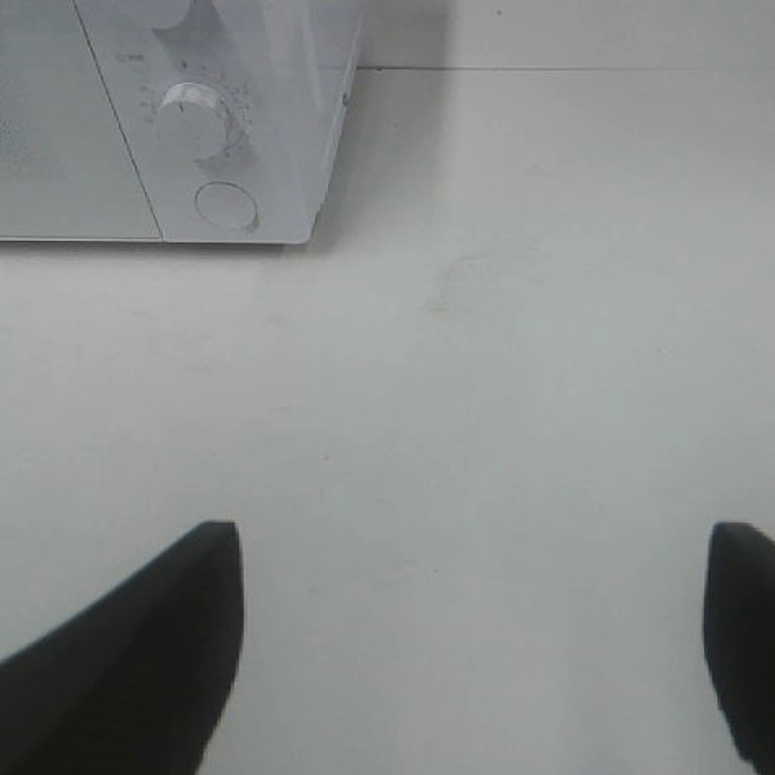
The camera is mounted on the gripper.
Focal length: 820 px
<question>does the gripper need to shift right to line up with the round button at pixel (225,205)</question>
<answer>no</answer>
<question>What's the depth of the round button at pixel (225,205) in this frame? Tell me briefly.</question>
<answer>About 49.7 cm from the camera.</answer>
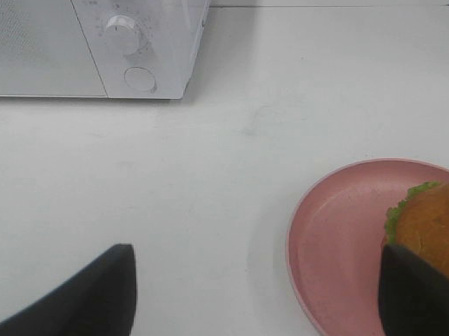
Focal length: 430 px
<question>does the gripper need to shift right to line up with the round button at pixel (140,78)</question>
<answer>no</answer>
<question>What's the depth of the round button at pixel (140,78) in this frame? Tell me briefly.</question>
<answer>About 50.3 cm from the camera.</answer>
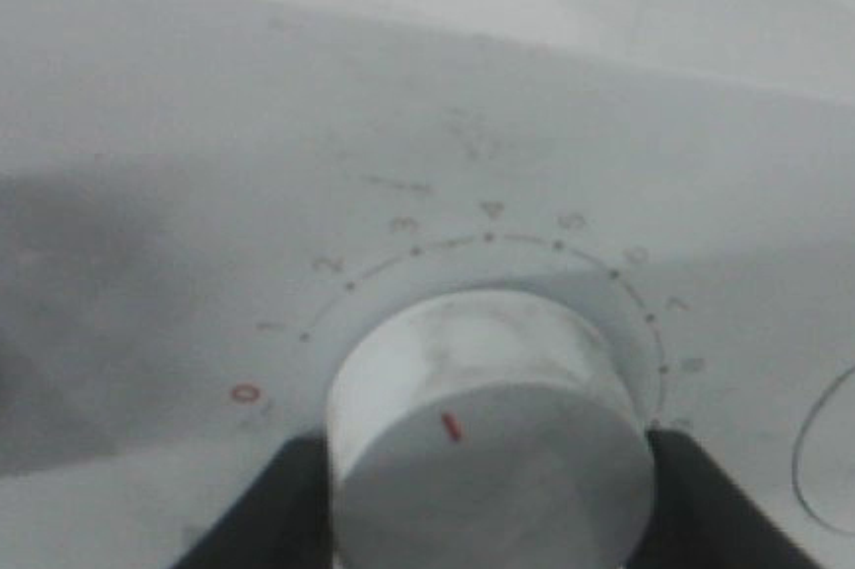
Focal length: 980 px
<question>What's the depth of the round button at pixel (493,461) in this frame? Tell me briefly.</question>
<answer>About 10.3 cm from the camera.</answer>
